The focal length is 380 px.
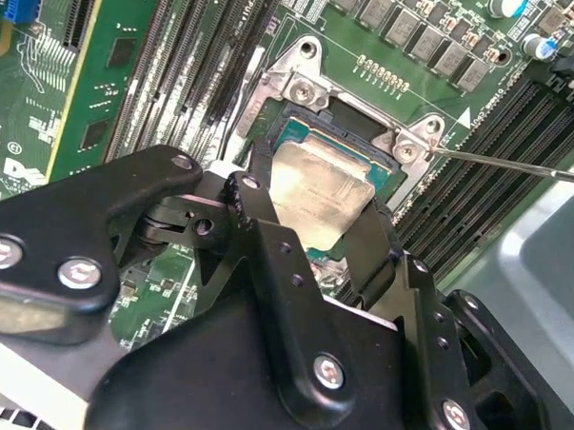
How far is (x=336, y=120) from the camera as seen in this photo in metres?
0.14

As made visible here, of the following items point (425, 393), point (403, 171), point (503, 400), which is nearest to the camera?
point (425, 393)

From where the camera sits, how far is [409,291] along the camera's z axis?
3.98 inches

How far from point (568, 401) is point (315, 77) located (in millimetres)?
138

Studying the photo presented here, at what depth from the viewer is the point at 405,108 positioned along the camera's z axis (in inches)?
5.53

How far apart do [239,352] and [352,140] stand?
10.0 cm

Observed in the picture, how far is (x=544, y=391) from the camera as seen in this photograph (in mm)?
90

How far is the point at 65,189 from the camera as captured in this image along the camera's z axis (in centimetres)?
7.4

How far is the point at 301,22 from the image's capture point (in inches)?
4.91

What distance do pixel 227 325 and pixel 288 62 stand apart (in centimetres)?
9.6

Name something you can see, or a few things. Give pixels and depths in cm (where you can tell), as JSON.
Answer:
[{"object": "thin wire locking lever", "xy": [511, 166]}, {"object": "chip", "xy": [321, 187], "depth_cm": 14.2}]

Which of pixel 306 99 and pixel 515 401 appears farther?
pixel 306 99

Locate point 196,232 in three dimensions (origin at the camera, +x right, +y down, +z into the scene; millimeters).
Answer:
(-24, 5, 103)

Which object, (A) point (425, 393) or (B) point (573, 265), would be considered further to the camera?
(B) point (573, 265)

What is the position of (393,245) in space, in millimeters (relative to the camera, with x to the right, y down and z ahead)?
(35, 10, 125)

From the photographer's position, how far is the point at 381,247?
0.418ft

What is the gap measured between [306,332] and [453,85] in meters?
0.11

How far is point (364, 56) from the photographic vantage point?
0.428 ft
